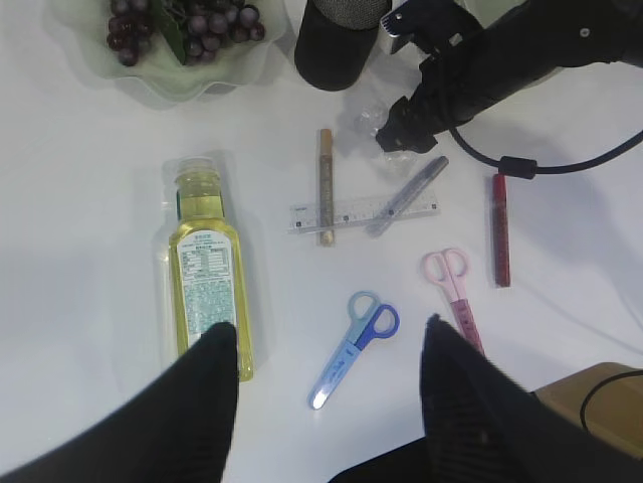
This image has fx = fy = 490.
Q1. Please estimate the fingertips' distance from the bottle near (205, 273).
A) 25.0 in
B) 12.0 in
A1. B) 12.0 in

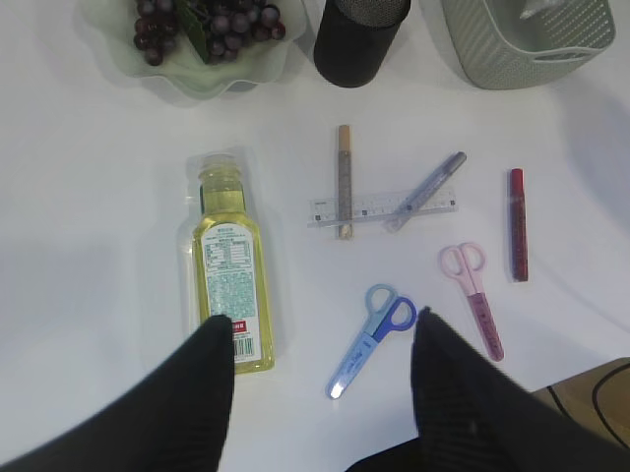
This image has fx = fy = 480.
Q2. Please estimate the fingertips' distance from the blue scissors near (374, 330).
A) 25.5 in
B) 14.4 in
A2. B) 14.4 in

